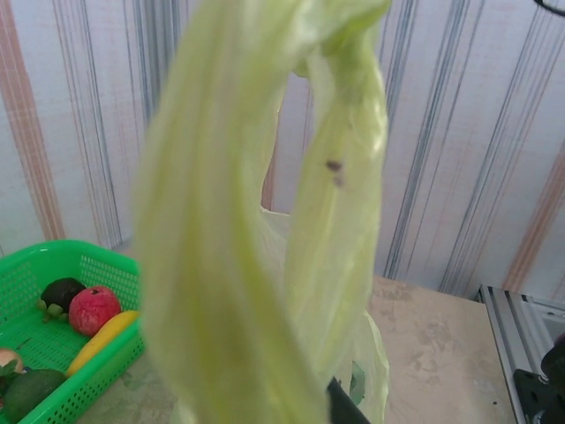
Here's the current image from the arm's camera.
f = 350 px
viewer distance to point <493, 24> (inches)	21
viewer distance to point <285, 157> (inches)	29
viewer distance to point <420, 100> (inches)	24
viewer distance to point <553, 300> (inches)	26
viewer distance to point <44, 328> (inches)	20
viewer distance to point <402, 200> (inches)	27
